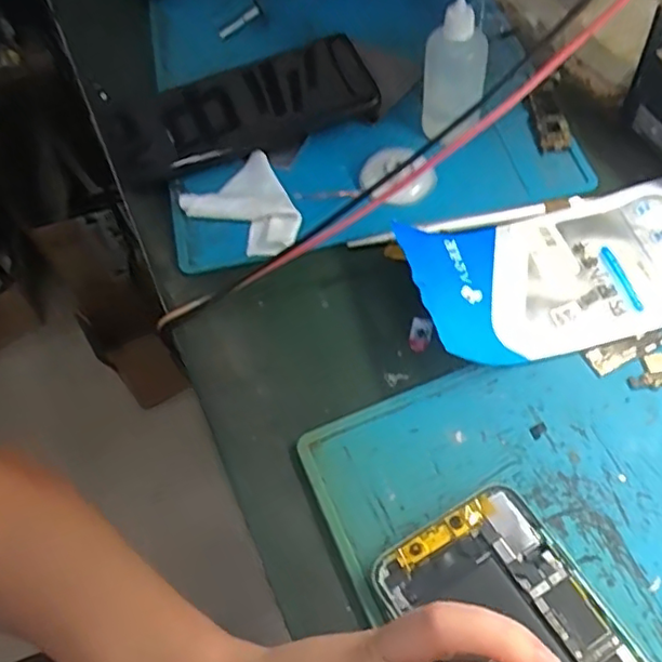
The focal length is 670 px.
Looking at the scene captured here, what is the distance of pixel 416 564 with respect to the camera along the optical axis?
276 mm

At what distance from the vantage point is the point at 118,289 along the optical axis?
118.9 cm

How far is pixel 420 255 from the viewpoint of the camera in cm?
34.6

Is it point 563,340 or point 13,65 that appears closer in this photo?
point 563,340

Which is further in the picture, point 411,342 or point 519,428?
point 411,342

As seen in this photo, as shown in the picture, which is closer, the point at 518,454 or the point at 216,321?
the point at 518,454

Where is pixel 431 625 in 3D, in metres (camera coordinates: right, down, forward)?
(0.033, 0.097, 0.214)

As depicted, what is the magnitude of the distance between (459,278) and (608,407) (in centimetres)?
10.0

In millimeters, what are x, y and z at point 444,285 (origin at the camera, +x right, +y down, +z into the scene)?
(58, -23, 338)

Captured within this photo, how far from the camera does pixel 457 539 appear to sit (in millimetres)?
280

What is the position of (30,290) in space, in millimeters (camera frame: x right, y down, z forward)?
(-546, -73, 1244)

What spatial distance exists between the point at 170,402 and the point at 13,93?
0.56 metres

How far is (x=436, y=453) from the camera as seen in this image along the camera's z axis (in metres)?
0.31

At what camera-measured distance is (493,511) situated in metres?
0.28

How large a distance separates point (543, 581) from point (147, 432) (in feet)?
3.53

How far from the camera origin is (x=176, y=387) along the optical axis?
1185mm

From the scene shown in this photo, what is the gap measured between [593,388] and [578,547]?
7.9cm

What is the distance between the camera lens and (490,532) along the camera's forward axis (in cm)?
27.8

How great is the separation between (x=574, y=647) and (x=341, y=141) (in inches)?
11.95

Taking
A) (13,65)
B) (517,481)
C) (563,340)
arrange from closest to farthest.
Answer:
1. (517,481)
2. (563,340)
3. (13,65)

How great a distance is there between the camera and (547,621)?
0.26m

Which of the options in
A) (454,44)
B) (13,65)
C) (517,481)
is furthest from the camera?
(13,65)

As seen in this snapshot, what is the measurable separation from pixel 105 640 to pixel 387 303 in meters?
0.21
